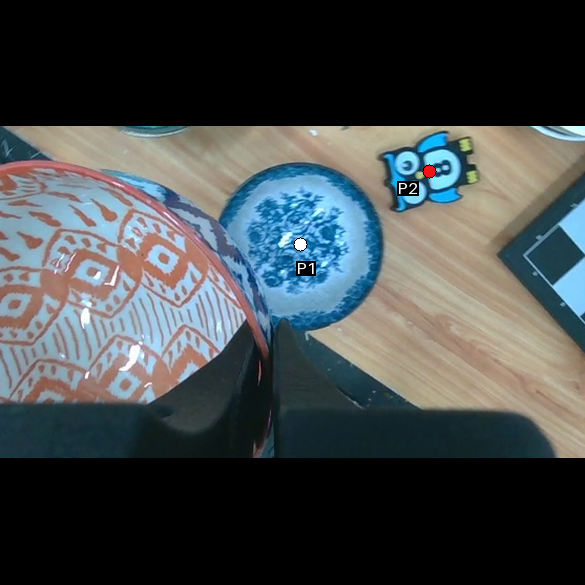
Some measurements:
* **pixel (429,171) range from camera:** 14 inches
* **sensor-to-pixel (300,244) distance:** 14 inches
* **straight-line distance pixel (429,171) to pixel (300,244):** 4 inches
